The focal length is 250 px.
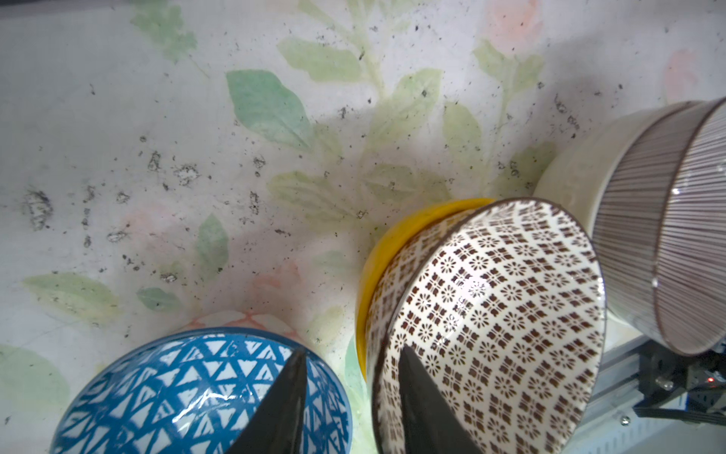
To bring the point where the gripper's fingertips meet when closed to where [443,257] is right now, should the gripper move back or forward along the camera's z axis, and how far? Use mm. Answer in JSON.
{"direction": "forward", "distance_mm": 49}

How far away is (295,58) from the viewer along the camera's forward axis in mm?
138

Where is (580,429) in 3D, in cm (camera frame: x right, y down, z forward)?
(21.9, 19.1, 24.7)

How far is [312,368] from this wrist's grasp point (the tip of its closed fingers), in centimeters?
3.5

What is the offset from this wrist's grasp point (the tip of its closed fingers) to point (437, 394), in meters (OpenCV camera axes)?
(0.024, -0.005, -0.023)

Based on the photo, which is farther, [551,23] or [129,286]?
[551,23]

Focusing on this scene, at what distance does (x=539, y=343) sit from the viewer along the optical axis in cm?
13.2

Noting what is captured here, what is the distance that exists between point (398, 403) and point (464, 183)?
0.425 feet

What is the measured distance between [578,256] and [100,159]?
0.760 feet

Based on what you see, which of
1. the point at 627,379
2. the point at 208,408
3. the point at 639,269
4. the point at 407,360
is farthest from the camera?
the point at 627,379

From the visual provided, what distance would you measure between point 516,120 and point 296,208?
158 mm

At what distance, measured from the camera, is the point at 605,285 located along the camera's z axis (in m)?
0.123

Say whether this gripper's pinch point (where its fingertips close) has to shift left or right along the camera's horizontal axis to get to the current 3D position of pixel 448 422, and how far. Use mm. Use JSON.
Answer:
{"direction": "right", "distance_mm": 24}

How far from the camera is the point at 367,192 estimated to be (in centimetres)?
16.1

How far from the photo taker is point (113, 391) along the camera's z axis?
0.106 m

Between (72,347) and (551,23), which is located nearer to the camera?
(72,347)

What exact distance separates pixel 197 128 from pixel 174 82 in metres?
0.022

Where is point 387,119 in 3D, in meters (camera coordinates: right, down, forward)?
(0.020, -0.056, 0.155)

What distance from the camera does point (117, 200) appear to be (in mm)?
133

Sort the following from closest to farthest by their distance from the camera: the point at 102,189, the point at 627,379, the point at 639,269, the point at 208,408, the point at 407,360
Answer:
the point at 407,360 → the point at 639,269 → the point at 102,189 → the point at 208,408 → the point at 627,379

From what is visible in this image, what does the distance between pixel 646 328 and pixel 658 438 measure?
1.025 feet

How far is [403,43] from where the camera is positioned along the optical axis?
0.488ft

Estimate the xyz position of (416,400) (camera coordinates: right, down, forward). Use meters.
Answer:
(0.018, 0.048, 0.072)

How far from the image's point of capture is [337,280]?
167mm

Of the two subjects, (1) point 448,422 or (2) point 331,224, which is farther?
(2) point 331,224

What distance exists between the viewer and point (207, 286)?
0.495 ft

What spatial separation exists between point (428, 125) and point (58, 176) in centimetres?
19.9
